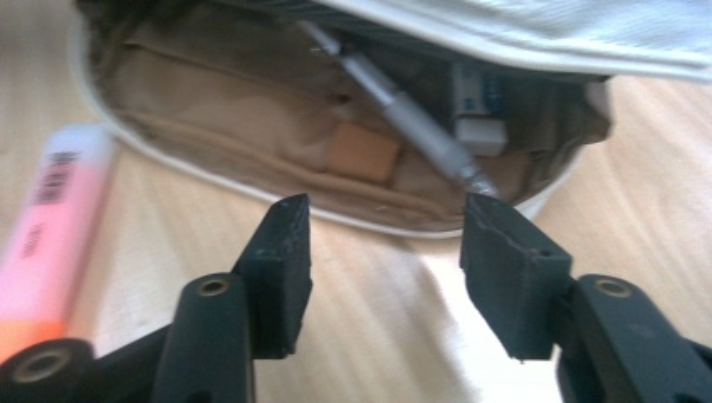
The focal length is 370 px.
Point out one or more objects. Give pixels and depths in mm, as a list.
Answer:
- white eraser (479, 104): 138 mm
- silver mechanical pencil (403, 115): 139 mm
- orange highlighter (51, 227): 132 mm

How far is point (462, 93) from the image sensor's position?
141 millimetres

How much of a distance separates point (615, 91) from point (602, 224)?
0.069 m

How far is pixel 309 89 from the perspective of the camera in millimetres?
155

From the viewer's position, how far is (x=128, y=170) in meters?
0.157

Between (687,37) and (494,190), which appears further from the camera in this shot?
(494,190)

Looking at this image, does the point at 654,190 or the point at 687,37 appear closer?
the point at 687,37

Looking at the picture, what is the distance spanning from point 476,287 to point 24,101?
21.9 cm

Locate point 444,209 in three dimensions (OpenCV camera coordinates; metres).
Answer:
(0.032, 0.003, 0.133)

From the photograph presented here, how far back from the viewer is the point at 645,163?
0.152 meters

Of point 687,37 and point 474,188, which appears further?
point 474,188

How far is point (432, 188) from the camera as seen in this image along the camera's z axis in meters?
0.135

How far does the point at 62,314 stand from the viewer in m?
0.126

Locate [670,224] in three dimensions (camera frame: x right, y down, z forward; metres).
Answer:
(0.123, 0.009, 0.141)

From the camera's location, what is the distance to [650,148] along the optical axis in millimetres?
154

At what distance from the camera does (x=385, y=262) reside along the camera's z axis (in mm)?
138

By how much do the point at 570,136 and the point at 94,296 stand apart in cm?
18.5

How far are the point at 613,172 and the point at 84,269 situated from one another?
0.215 m
